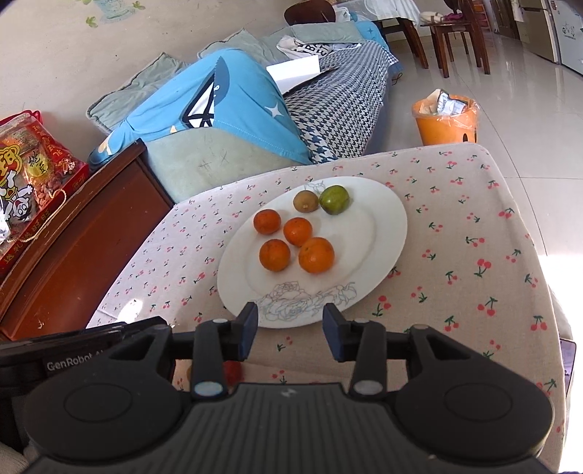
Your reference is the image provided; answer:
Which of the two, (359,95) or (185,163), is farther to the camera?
(359,95)

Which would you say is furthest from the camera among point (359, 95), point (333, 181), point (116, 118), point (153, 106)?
point (359, 95)

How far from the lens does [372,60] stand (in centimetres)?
106.0

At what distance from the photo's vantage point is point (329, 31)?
4.266ft

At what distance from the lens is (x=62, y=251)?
0.349 metres

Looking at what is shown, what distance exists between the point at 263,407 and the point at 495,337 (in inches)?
6.63

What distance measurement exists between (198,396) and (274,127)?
15.31 inches

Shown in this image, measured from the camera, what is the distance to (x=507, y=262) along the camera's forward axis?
0.536ft

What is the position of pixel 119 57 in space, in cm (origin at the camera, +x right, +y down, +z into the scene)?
(-65.6, -73.4, 71.3)

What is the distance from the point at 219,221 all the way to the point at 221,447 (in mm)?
395

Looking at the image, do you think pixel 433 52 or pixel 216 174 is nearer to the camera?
pixel 216 174

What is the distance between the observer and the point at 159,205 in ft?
1.779

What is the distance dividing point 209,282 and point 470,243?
27.9 centimetres

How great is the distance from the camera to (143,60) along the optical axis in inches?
31.50

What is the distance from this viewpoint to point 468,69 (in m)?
1.434

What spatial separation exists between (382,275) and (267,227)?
152 mm

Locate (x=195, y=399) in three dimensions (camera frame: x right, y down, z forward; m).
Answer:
(-0.021, 0.035, 0.052)

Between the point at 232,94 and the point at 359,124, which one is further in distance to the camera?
the point at 359,124

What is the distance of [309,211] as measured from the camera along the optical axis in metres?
0.310

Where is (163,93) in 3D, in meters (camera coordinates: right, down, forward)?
(-0.214, -0.261, 0.378)

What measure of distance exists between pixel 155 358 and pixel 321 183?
30.4cm

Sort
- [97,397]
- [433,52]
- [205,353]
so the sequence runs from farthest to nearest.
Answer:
[433,52]
[205,353]
[97,397]

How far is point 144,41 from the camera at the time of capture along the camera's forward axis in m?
0.784
